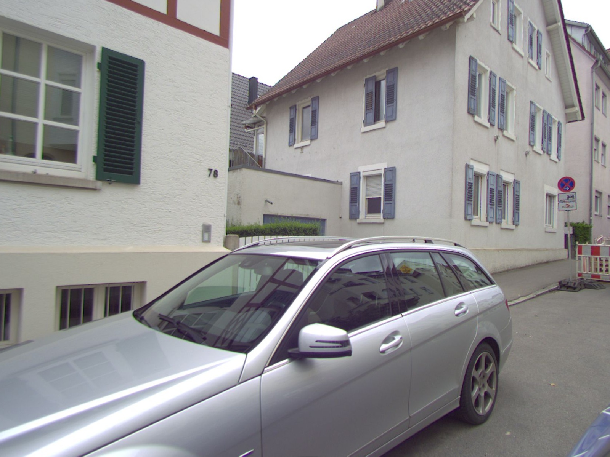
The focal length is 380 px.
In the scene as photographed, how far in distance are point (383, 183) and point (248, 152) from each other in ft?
27.0

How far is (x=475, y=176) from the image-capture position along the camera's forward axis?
35.3 feet

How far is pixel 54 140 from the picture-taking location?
15.3 feet

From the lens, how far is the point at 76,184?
14.5ft

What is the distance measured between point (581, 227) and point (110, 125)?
66.8 feet

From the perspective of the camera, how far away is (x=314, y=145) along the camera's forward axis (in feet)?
47.2

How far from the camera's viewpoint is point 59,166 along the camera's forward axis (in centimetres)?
450

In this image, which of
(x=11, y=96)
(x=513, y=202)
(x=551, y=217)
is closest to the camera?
(x=11, y=96)

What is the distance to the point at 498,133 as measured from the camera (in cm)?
1173

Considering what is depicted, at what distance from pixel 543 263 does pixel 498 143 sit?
5008 millimetres

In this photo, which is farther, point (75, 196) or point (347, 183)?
point (347, 183)

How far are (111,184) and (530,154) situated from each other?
552 inches

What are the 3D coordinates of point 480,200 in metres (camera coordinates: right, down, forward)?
(5.39, -0.81, 11.49)

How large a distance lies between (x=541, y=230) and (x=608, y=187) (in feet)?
36.7

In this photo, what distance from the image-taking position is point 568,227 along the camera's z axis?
17706 mm

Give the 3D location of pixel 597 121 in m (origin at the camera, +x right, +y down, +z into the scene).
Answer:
(15.53, -5.47, 19.80)

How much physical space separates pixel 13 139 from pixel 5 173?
1.89ft

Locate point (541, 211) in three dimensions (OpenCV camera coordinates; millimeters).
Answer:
(9095, -645, 14387)

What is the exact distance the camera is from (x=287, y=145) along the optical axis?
617 inches

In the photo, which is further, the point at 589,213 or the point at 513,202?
the point at 589,213

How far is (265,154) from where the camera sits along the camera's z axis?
55.2 feet

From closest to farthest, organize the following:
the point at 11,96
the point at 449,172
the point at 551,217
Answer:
the point at 11,96 < the point at 449,172 < the point at 551,217

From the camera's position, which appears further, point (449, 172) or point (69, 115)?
point (449, 172)
